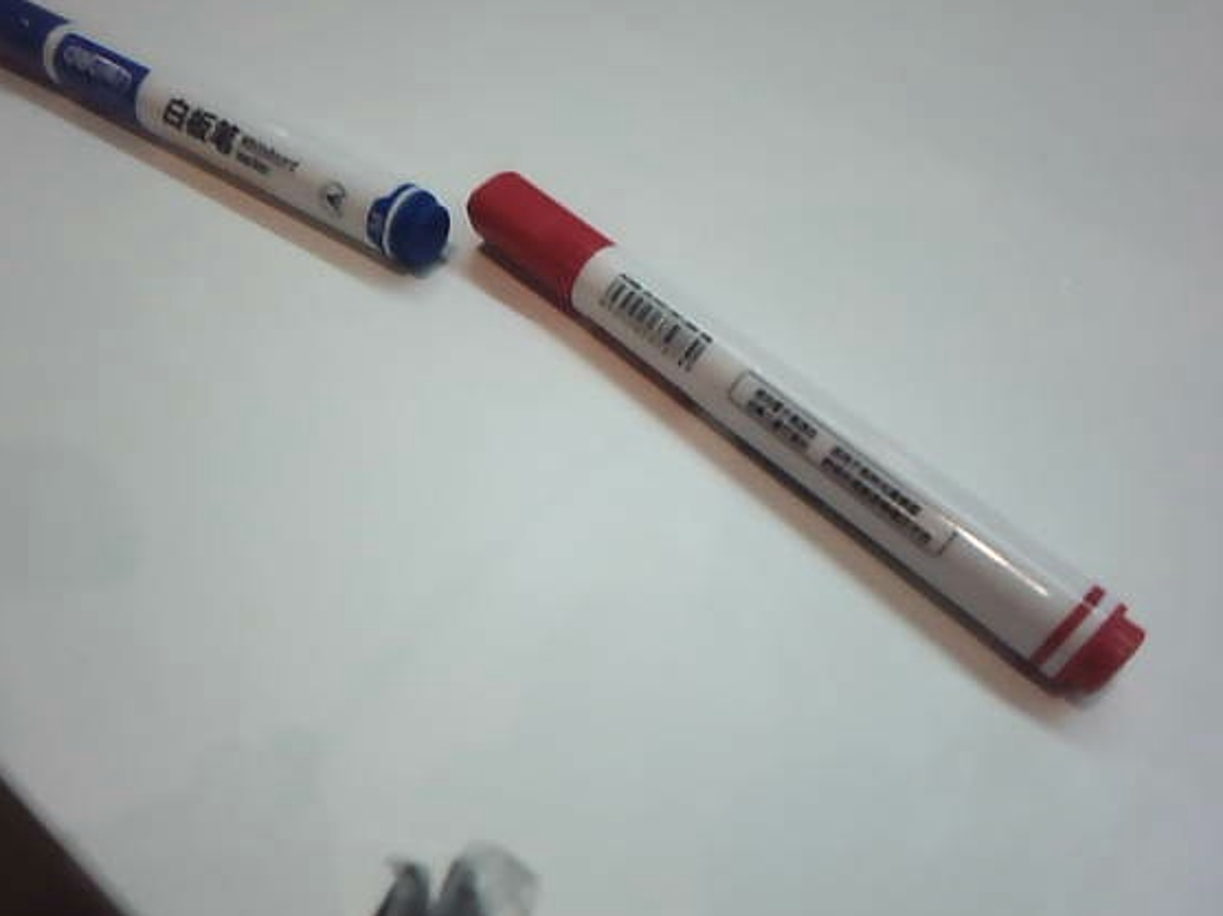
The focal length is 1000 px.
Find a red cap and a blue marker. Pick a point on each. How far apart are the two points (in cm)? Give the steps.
Red cap: at (517, 218), depth ~ 20.4 cm
Blue marker: at (380, 211), depth ~ 20.5 cm
Gap in the image plane ~ 2.8 cm
Depth gap = 20.5 - 20.4 = 0.1 cm
Straight-line distance = sqrt(gap in the image plane**2 + depth gap**2) = sqrt(2.8**2 + 0.1**2) = 2.8 cm
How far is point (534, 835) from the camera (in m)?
0.14
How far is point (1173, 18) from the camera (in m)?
0.27
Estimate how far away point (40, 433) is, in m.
0.19
